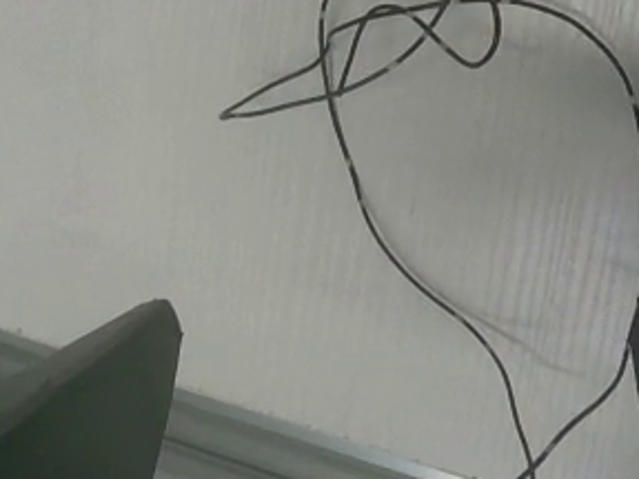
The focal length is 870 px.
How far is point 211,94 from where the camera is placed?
28.9cm

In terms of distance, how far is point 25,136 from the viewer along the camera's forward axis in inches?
12.86

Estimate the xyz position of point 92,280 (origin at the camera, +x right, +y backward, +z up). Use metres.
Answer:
(-0.084, -0.331, -0.015)

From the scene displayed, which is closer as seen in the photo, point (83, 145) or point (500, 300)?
point (500, 300)

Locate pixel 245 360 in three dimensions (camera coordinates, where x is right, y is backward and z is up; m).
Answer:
(-0.026, -0.313, -0.043)

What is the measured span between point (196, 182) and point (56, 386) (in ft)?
0.649

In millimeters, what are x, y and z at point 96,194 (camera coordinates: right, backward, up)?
(-79, -320, 16)

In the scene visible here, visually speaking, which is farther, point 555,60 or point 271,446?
point 271,446

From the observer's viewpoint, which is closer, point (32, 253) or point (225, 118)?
point (225, 118)

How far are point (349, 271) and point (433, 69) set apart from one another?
0.072 m

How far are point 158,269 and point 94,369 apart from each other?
20.3cm

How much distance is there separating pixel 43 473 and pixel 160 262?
218 mm

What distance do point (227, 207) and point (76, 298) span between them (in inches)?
3.10

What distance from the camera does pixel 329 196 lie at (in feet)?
0.923

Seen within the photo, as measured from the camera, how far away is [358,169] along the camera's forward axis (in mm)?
274

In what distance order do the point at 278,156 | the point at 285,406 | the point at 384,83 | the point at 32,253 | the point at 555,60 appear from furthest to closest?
the point at 32,253, the point at 285,406, the point at 278,156, the point at 384,83, the point at 555,60

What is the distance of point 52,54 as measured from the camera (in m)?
0.312

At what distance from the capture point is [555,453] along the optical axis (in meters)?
0.272

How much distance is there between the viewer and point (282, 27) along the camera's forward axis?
273 mm

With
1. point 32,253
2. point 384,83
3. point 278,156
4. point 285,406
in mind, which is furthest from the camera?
point 32,253

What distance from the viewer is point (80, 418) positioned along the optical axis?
111mm

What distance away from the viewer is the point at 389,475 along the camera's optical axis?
0.302 m

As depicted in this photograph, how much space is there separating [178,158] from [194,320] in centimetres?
5.9
